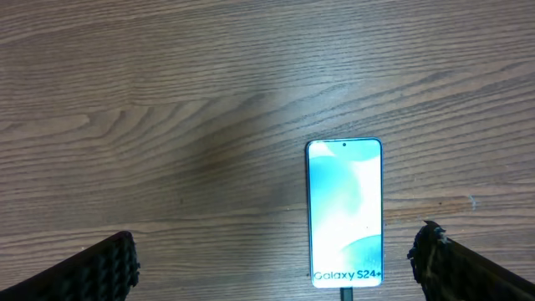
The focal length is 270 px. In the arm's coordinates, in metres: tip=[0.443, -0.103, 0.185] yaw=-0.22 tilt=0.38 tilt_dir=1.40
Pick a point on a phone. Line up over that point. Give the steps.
Phone: at (344, 160)
Where the gripper would land: (270, 168)
Gap right in the picture ≈ 0.074 m
Gap up in the picture ≈ 0.010 m
Picture right, in the arm's axes = (cos(yaw), sin(yaw)) = (cos(-0.22), sin(-0.22)) = (0.976, -0.218)
Picture up, in the arm's axes = (-sin(yaw), cos(yaw)) = (0.218, 0.976)
Move = gap right × picture right + gap up × picture up = 0.074 × (0.976, -0.218) + 0.010 × (0.218, 0.976) = (0.074, -0.006) m
New position = tip + move = (0.443, -0.103) + (0.074, -0.006) = (0.517, -0.109) m
Length of the move = √(0.074² + (-0.006)²) = 0.074 m
Lined up already (within 0.02 m)? 0.074 ≥ 0.02, so no
